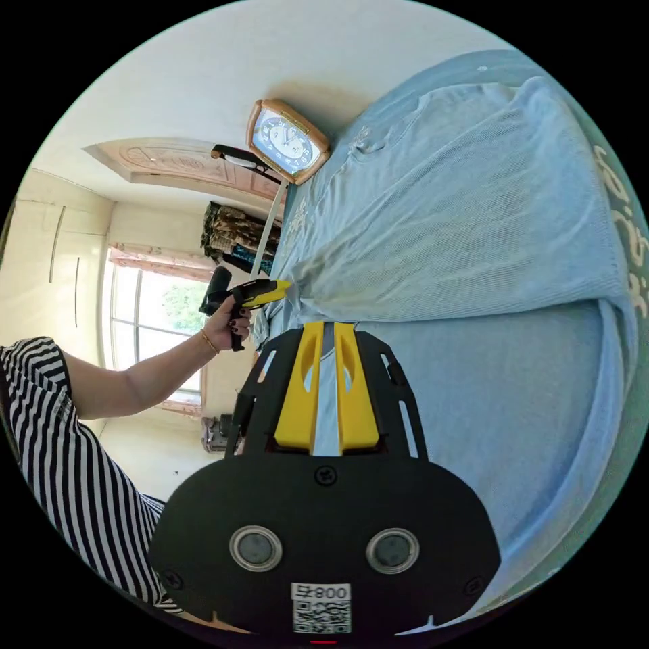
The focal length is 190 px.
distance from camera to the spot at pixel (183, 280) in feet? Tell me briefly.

The camera is 8.9 feet from the spot at pixel (183, 280).

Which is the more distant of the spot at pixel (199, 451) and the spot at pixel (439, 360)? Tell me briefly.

The spot at pixel (199, 451), it's more distant.

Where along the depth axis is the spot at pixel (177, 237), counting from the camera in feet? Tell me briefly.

It's roughly 7.7 feet from the lens.

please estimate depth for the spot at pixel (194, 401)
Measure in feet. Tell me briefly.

The camera is 11.1 feet from the spot at pixel (194, 401).

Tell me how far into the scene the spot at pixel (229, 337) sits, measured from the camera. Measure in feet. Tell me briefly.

Estimated at 1.2 feet.

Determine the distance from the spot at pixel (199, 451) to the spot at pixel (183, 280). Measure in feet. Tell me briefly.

It's about 11.3 feet.

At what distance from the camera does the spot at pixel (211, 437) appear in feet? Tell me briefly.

It's 10.6 feet away.

